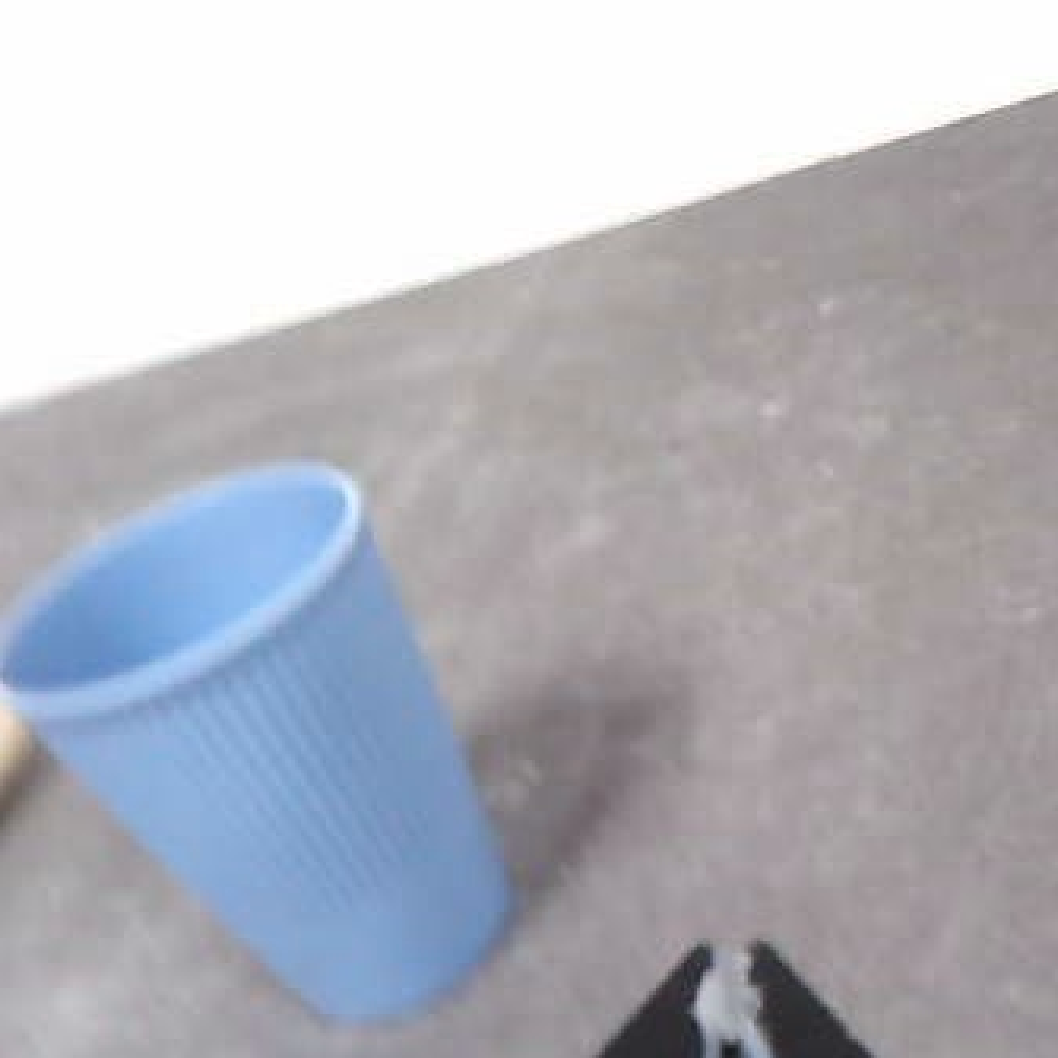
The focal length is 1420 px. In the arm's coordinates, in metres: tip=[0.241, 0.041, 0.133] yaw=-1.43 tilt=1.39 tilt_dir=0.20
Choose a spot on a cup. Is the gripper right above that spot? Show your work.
Cup: pixel (264, 730)
Going straight down, the gripper lands: below the image
Offset right in the image ≈ -0.101 m
Offset up in the image ≈ 0.129 m
Image right, in the arm's axes = (cos(yaw), sin(yaw)) = (cos(-1.43), sin(-1.43)) = (0.140, -0.990)
Image up, in the arm's axes = (-sin(yaw), cos(yaw)) = (0.990, 0.140)
Move = offset right × image right + offset up × image up = -0.101 × (0.140, -0.990) + 0.129 × (0.990, 0.140) = (0.114, 0.118) m
Goal = tip + move = (0.241, 0.041) + (0.114, 0.118) = (0.355, 0.159) m
Length of the move = √(0.114² + 0.118²) = 0.164 m
Lined up (within 0.02 m)? 0.164 ≥ 0.02, so no
